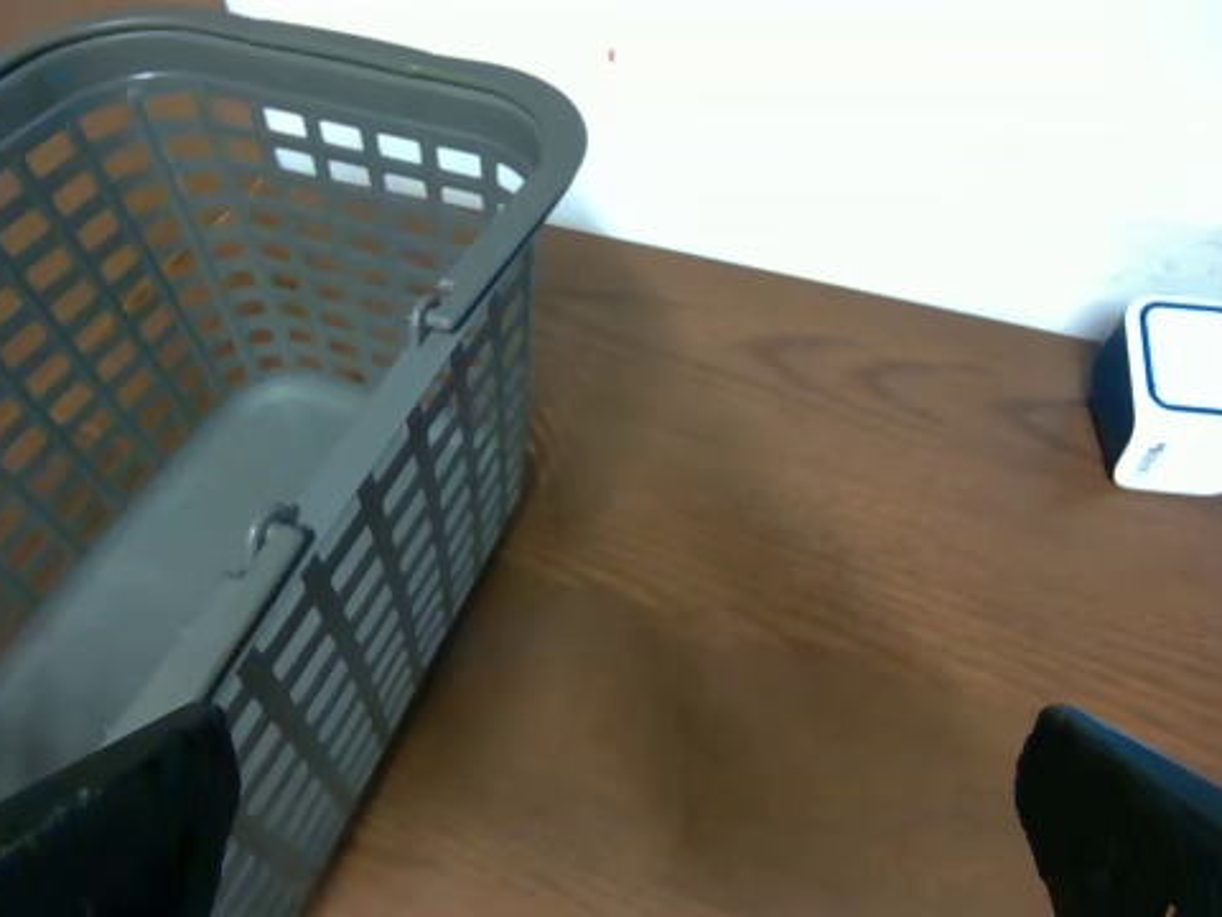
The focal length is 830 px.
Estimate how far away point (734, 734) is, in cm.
48.0
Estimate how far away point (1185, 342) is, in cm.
57.2
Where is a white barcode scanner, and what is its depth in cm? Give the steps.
Position in the image: (1179, 411)
Edges: (1178, 299), (1178, 492)
Size in the image = 492 − 299 = 193 px
True size ≈ 13.7 cm
Depth = focal length × true size / size in the image = 830 × 13.7 / 193 = 58.9 cm
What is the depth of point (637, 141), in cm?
68.6
